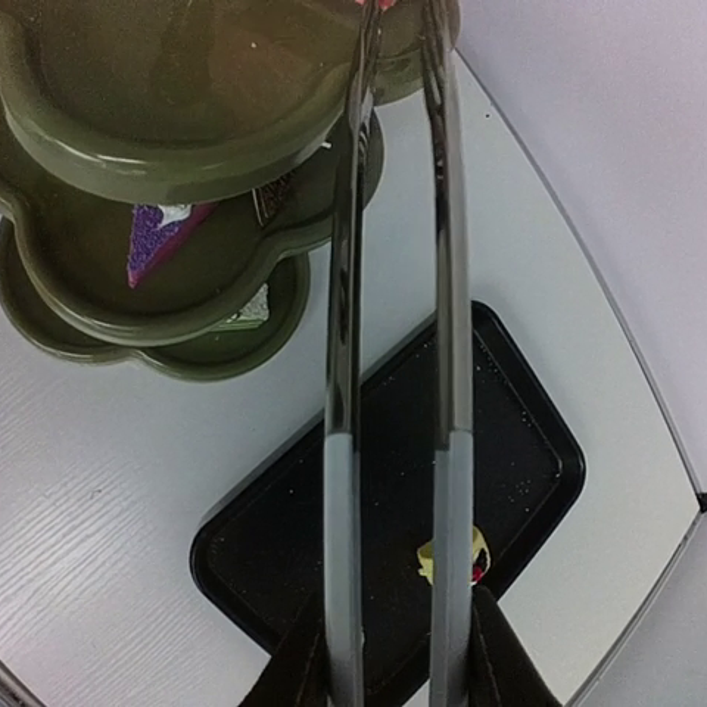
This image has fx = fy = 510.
For alignment with the black tray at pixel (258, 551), would you move the gripper left or right? Return JSON. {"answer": "left"}
In gripper-forward terms, how far away is the top tier from the tips in mm? Return JSON. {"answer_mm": 85}
In end-effector terms, how much left/right and up/down until the tool tip points at the top tier in mm? Return JSON. Use signs: + is right and up. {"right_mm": -73, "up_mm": 100}
For this image, determine the depth of the black tray. In mm, please. Return JSON. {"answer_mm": 361}
